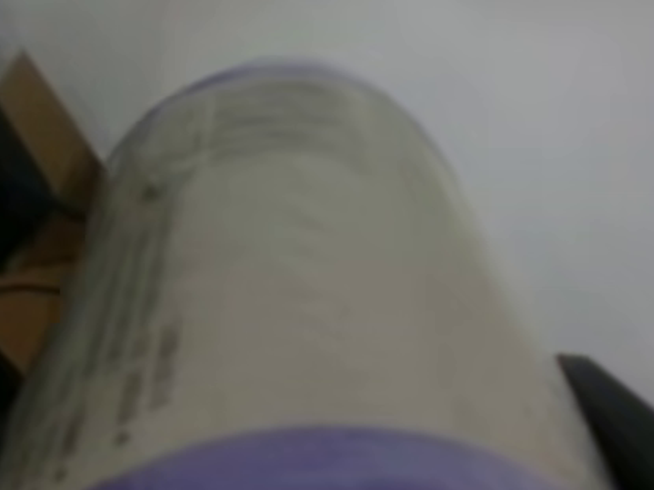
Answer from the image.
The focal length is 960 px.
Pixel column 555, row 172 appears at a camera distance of 39.5 cm.
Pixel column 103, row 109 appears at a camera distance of 54.1 cm.
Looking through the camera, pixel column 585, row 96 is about 38.9 cm away.
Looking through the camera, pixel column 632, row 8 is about 37.8 cm away.
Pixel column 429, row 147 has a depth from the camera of 42.8 cm.
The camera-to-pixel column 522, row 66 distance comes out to 40.4 cm.
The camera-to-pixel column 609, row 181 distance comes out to 38.2 cm.
